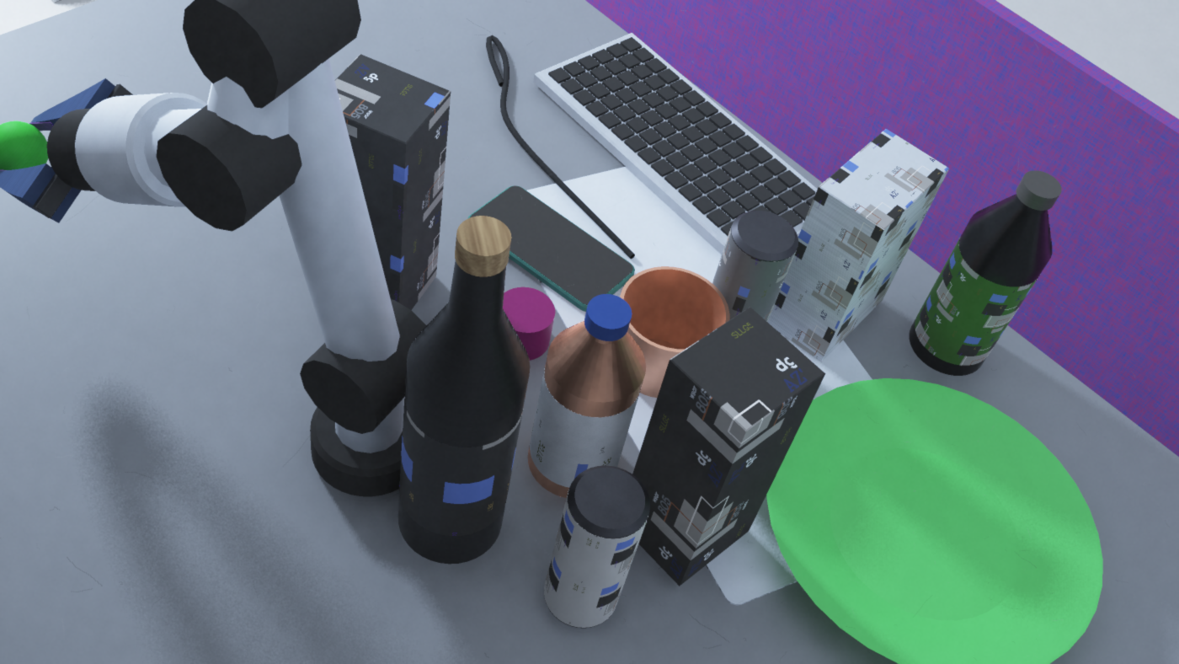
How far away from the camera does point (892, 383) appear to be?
1.017m

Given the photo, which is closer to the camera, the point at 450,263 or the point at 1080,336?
the point at 450,263

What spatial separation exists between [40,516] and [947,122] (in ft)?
3.203

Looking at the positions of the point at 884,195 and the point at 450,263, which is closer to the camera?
the point at 884,195

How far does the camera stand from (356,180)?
74.1 cm

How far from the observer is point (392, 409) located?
86.3cm

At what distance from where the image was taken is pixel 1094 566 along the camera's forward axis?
0.933m

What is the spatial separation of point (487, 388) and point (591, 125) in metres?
0.504

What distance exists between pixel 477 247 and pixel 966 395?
51.9cm

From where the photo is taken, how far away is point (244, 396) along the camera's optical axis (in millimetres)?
946

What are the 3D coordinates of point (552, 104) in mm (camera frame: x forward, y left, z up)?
(1213, 36, 223)

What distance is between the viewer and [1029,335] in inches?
55.14

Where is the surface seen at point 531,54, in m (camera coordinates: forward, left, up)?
(1.256, 0.059, 0.281)

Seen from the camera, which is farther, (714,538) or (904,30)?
(904,30)

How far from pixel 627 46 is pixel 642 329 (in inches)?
14.56

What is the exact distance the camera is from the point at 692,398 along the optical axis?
77.1 cm

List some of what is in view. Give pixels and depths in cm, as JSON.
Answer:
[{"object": "box", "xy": [855, 242], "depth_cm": 95.2}, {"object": "can", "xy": [595, 545], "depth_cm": 77.5}]

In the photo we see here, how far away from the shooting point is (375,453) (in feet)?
2.921
